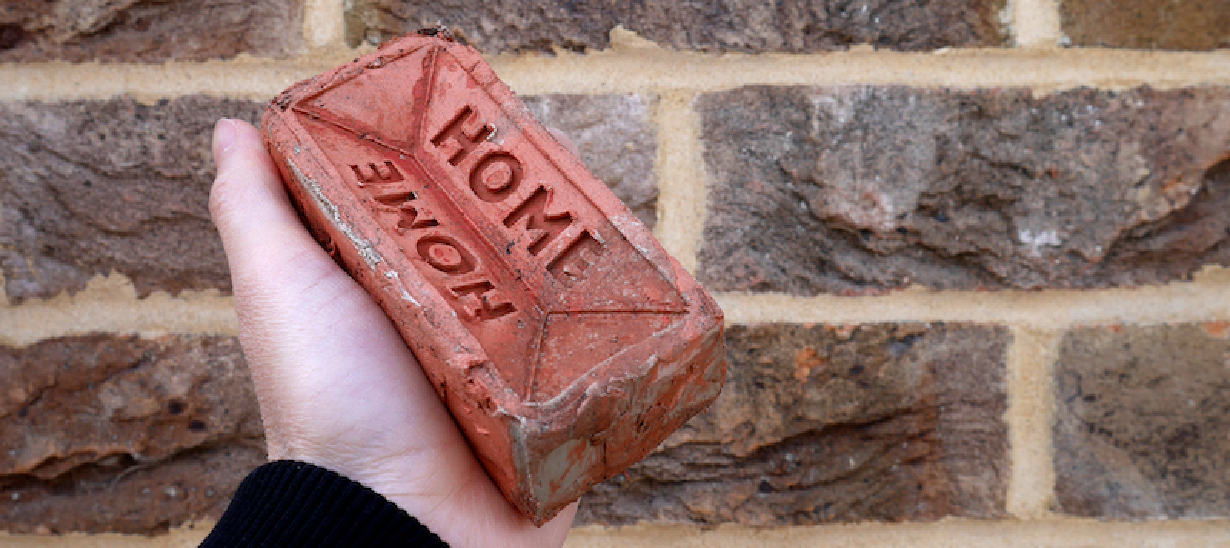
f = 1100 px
delta depth the brown brick in wall seen at 834,431 vs the surface at 372,143?
Roughly 2.5 inches.
the depth at the surface at 664,350?
Roughly 10.0 inches.
I'd like the distance from the camera to the surface at 26,348.
Roughly 13.7 inches.
